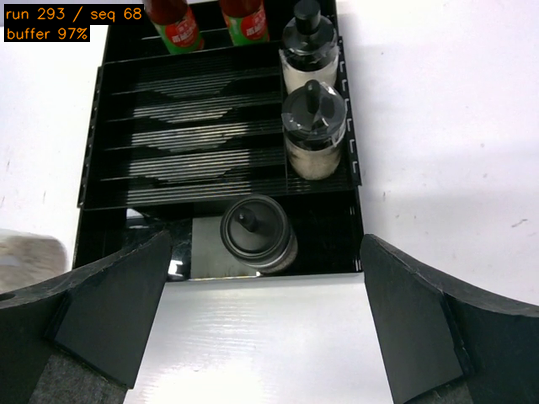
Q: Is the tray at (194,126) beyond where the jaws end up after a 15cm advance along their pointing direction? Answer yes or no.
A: Yes
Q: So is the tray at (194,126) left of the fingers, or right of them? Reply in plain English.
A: I'd say left.
